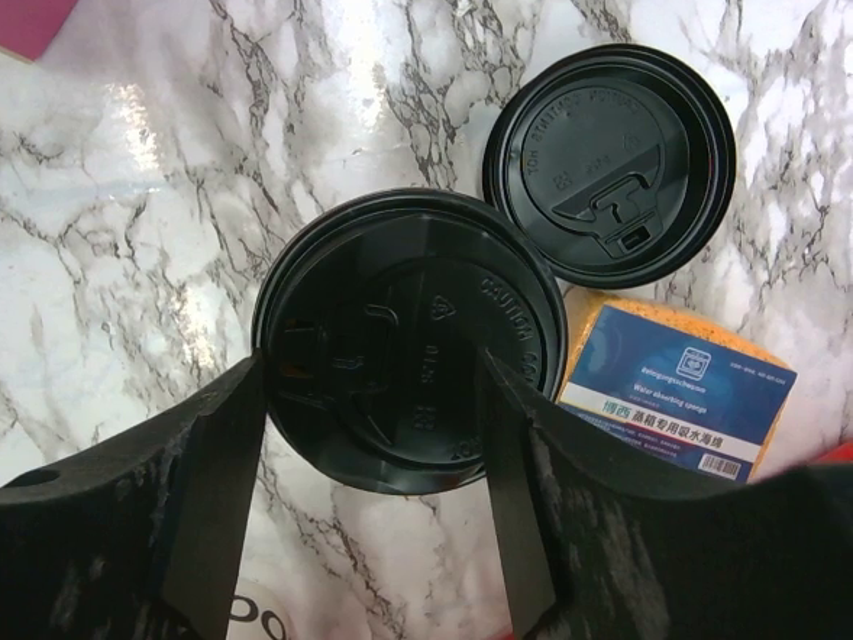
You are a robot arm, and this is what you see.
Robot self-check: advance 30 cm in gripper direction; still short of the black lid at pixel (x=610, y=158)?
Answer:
nope
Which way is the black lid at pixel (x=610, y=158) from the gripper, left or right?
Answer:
right
